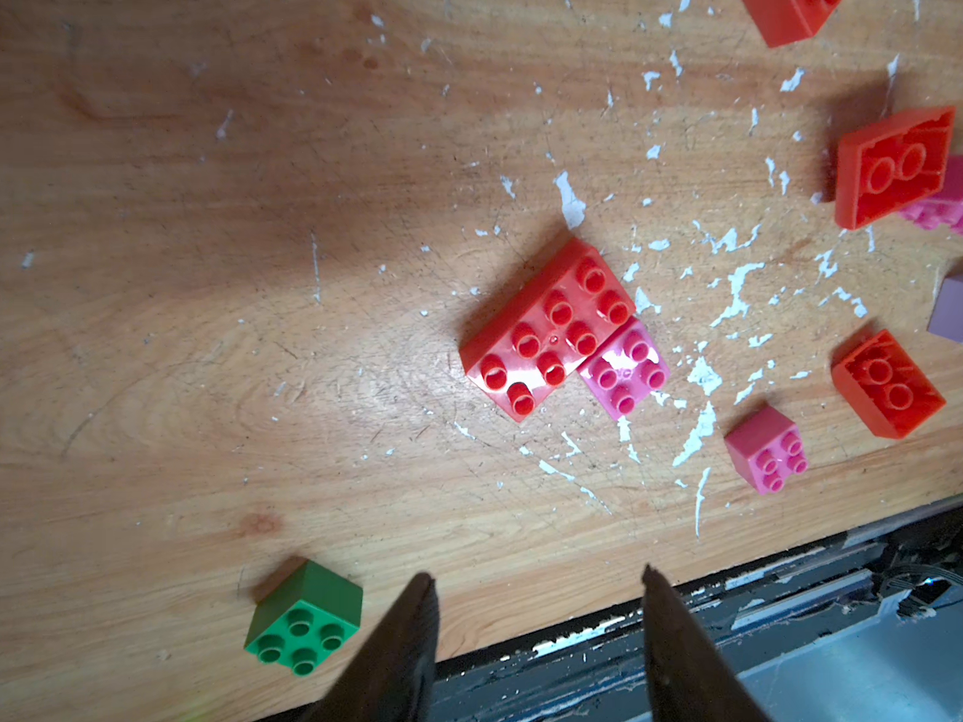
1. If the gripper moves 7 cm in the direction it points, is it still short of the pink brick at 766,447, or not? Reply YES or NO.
YES
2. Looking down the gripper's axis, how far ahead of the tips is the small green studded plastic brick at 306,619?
About 4.3 cm.
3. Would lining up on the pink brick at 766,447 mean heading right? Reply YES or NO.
YES
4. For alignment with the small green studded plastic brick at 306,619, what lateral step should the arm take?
Approximately 9.2 cm left.
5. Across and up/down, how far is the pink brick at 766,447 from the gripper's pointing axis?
Move the gripper 12.1 cm right and 4.8 cm down.
